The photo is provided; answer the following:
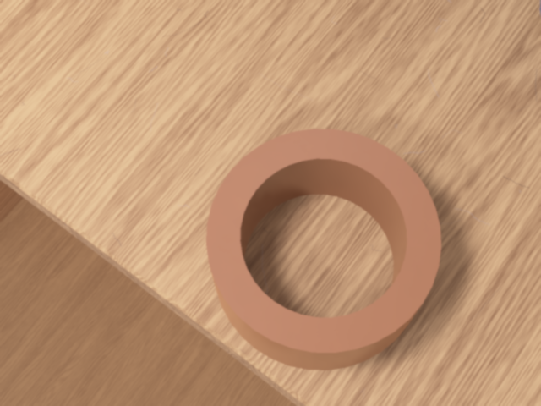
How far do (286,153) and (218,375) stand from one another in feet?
3.184

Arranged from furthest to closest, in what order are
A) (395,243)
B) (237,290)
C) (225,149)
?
1. (225,149)
2. (395,243)
3. (237,290)

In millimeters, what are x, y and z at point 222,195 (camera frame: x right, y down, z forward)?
(-22, -3, 401)

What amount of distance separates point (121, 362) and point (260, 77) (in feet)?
3.103

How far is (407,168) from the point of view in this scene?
0.405 m

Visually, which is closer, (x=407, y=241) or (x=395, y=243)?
(x=407, y=241)

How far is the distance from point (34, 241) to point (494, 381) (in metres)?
1.104

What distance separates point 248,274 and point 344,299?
0.220 feet

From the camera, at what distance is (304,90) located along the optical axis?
1.551 feet

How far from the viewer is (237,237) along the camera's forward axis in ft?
1.292

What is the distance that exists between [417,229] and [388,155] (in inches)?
1.52

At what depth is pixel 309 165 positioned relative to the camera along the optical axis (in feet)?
1.356

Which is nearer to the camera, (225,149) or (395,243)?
(395,243)

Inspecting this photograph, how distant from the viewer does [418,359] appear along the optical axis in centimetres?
42.2

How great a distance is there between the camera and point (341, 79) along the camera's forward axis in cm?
47.5

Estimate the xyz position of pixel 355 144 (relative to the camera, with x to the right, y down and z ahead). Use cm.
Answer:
(4.0, -2.8, 40.9)

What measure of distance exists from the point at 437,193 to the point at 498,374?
0.097 meters

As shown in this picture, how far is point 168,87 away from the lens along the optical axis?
18.65 inches

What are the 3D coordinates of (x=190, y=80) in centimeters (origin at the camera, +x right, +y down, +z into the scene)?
(-4.4, -6.7, 47.5)

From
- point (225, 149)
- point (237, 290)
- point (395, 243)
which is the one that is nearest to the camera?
point (237, 290)

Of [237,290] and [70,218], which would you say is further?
[70,218]

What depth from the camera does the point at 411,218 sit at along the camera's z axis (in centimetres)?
39.6

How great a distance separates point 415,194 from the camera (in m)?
0.400
